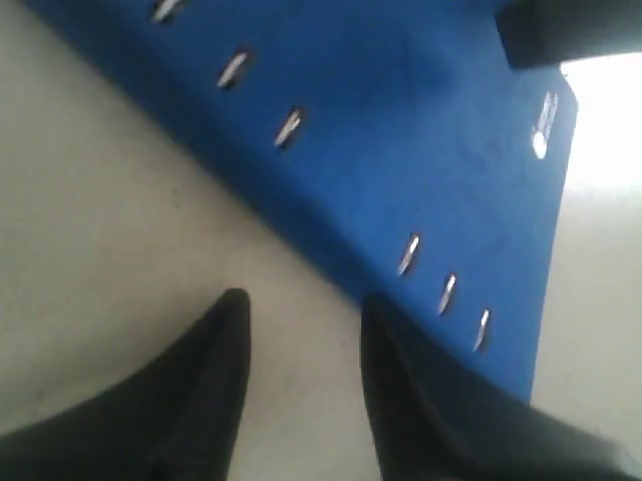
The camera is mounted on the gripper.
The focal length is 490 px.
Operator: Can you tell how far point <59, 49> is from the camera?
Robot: 0.117 m, roughly.
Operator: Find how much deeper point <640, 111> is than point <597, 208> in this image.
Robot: 0.047 m more distance.
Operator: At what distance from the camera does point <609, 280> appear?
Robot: That's 0.244 m.
